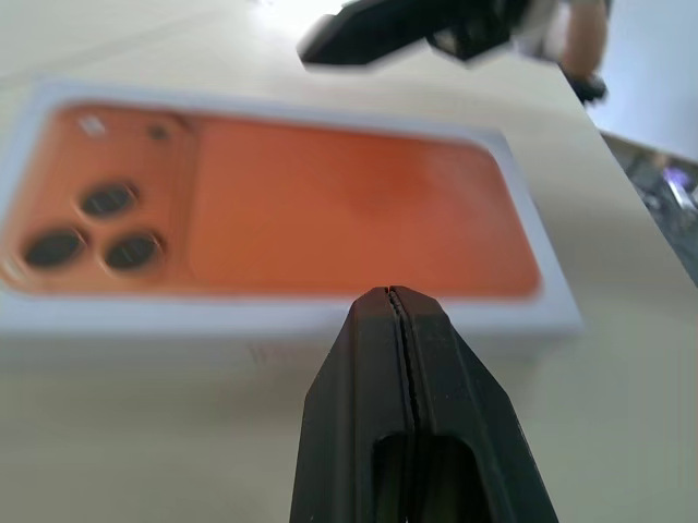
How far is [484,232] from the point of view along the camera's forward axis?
14.7 cm

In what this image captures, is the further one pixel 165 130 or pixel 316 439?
pixel 165 130

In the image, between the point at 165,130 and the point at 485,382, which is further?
the point at 165,130

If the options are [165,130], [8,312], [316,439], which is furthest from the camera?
[165,130]

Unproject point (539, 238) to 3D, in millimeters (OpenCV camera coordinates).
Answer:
(69, -9, 154)

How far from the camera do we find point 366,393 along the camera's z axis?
60mm

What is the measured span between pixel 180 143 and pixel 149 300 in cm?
5.7

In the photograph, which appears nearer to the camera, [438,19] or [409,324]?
[409,324]

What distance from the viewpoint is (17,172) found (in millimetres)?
121

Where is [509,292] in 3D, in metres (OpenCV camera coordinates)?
(0.052, 0.009, 0.138)

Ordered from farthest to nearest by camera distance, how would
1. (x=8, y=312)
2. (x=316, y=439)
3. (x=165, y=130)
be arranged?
(x=165, y=130)
(x=8, y=312)
(x=316, y=439)

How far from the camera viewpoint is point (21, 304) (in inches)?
4.07

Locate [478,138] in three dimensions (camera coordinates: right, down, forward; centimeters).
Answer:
(5.7, -5.5, 18.9)

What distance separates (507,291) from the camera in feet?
0.451

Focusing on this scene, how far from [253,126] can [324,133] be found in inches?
0.96

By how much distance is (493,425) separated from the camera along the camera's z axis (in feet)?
0.194

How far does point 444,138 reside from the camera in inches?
7.17

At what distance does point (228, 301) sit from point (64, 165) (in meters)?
0.068

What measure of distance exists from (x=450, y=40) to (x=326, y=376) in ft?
0.543

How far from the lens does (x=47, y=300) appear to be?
4.14 inches

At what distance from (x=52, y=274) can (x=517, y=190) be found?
163 millimetres

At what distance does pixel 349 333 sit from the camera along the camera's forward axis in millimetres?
74

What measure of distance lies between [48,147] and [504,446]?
0.479ft
